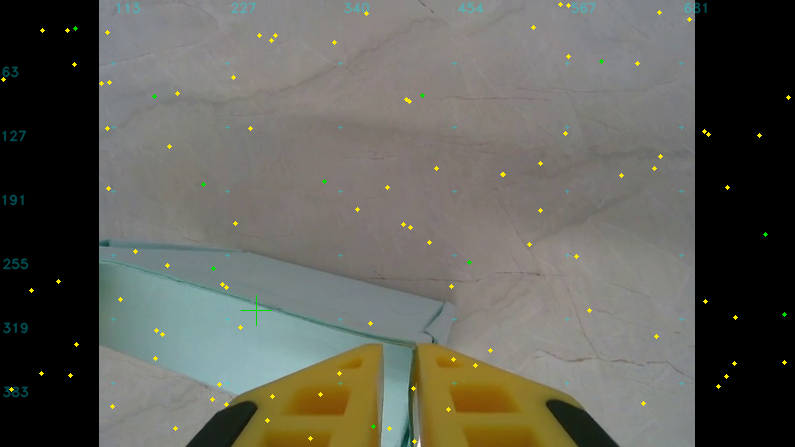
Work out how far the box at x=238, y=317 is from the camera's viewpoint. 138 mm
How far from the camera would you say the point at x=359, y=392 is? 67 mm
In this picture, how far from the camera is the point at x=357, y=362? 81 mm
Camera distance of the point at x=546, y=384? 214 mm
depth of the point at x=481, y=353 223 mm
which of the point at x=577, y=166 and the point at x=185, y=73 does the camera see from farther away the point at x=185, y=73
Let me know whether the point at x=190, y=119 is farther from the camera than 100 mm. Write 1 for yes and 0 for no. 1
